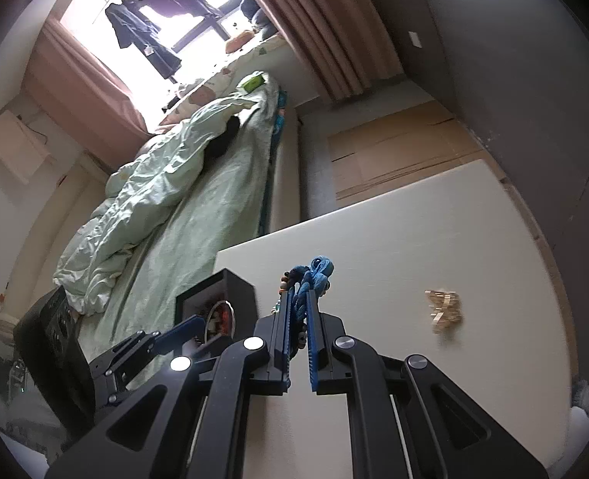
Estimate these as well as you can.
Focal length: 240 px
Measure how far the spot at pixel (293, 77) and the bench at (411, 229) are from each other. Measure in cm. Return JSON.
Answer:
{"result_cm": 157.8}
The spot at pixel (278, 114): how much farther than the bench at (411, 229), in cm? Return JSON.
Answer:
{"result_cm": 81.4}
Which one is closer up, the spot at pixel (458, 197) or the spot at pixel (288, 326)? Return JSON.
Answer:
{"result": "spot at pixel (288, 326)"}
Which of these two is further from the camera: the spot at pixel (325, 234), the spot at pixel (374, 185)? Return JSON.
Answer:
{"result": "spot at pixel (374, 185)"}
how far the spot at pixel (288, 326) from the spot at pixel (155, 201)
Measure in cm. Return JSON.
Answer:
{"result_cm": 74.0}
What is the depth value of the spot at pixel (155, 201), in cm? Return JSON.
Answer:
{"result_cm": 66.0}
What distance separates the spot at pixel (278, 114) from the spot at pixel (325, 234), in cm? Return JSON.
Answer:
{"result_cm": 97.5}
